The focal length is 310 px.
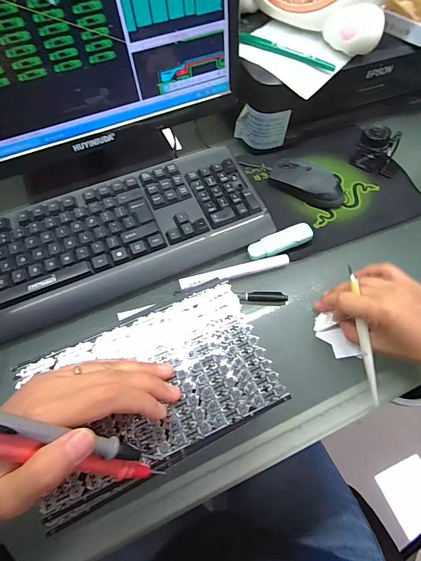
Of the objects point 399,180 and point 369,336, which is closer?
point 369,336

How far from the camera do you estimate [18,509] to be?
16.9 cm

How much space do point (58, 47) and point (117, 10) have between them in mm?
75

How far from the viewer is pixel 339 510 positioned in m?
0.464

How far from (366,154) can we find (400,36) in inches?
6.12

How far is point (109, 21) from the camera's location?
13.31 inches

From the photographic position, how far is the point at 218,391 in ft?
0.817

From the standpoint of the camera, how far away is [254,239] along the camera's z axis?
0.423 meters

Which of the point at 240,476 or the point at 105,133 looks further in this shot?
the point at 105,133

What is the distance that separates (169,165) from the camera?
448 mm

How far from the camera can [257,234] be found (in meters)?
0.425

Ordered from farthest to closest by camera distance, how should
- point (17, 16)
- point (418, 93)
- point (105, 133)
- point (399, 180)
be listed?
point (418, 93), point (399, 180), point (105, 133), point (17, 16)

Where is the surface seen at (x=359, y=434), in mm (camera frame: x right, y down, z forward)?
(465, 478, 979)

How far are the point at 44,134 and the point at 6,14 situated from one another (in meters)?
0.116

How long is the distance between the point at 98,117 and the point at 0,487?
398mm

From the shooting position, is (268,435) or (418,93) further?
(418,93)

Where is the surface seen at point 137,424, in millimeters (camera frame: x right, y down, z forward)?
(-56, 111, 241)

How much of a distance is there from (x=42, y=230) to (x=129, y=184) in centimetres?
12.7

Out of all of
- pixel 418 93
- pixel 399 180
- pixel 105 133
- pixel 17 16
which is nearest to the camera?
pixel 17 16

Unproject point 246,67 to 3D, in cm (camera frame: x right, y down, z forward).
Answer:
(4.9, -28.9, 42.7)

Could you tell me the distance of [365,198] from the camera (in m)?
0.473

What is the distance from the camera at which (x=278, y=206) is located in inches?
17.97

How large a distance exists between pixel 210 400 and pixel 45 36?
0.394 m
